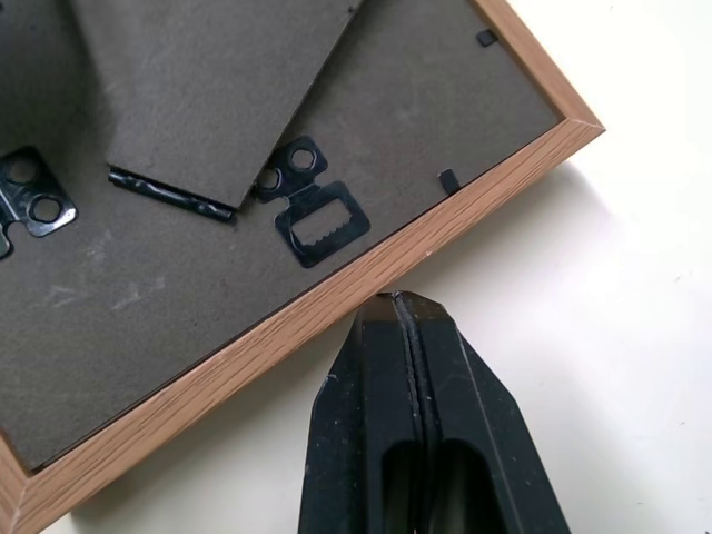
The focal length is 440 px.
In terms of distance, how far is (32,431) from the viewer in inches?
3.77

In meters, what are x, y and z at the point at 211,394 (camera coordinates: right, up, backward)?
(-0.032, -0.030, -0.102)

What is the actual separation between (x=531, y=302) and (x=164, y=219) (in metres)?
0.115

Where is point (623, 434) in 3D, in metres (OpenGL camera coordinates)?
(0.082, -0.050, -0.130)

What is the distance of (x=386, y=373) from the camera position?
0.067m

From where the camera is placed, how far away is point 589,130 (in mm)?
140

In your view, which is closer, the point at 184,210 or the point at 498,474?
the point at 498,474

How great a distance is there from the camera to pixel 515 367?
0.443ft

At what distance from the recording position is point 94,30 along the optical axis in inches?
4.51

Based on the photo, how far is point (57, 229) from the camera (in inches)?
4.30

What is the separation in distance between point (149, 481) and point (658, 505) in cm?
14.3

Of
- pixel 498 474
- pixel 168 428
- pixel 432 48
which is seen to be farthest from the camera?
pixel 432 48

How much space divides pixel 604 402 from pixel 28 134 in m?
0.178

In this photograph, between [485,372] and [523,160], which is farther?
[523,160]

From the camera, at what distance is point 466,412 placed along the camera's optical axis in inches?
2.41

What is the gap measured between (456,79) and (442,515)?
12.4 centimetres

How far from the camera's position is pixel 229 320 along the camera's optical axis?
0.109m
